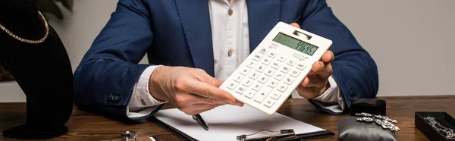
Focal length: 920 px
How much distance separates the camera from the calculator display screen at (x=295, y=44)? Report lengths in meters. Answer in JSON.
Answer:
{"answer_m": 1.61}
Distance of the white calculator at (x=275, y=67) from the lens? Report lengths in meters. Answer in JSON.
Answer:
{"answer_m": 1.58}
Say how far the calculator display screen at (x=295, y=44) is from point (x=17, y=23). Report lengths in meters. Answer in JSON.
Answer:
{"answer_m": 0.48}
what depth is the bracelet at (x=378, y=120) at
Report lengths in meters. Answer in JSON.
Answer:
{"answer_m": 1.52}
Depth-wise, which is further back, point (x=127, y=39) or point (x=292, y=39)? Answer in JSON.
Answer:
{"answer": "point (x=127, y=39)"}
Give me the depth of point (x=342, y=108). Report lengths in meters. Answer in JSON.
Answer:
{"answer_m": 1.78}
